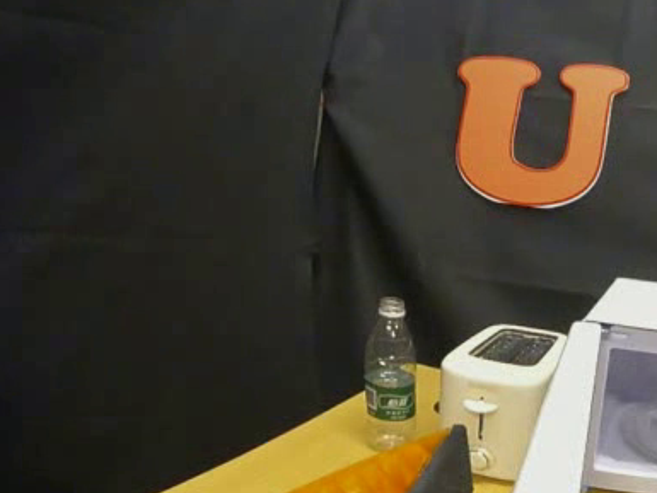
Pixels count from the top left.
1. Let me know the depth of the microwave door seen at x=546, y=492.
19.4cm.
2. What's the range from the camera to the spot at x=432, y=208?
92.0cm.
3. Depth reading at the toaster seen at x=500, y=389?
50.6cm.
4. what depth is the spot at x=558, y=57 at
81.3cm.
5. Is the spot at x=255, y=469 further away from the camera than the spot at x=203, y=294?
No.
6. distance from camera to the spot at x=483, y=342?
60.9cm.
7. Estimate the distance from the camera to the spot at x=500, y=190.
86.6cm.
8. For the log: distance between the toaster seen at x=500, y=389 and the microwave door seen at x=546, y=492?
32.6cm.
